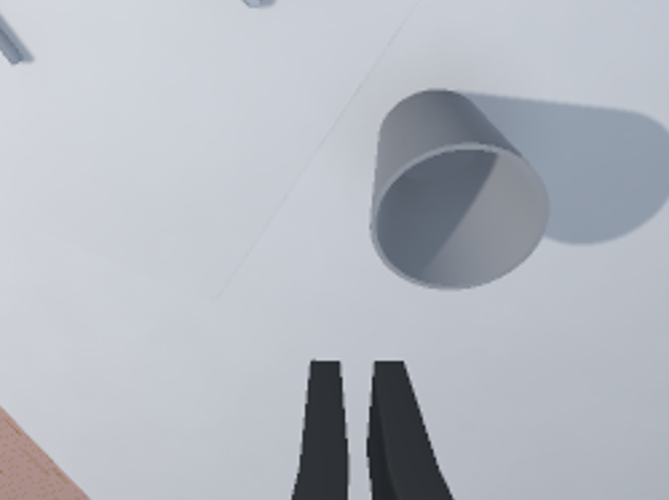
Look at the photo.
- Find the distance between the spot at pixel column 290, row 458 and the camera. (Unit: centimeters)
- around 64.6 cm
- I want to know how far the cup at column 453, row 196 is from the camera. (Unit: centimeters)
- around 48.7 cm
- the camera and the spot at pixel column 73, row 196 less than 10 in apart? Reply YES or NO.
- NO
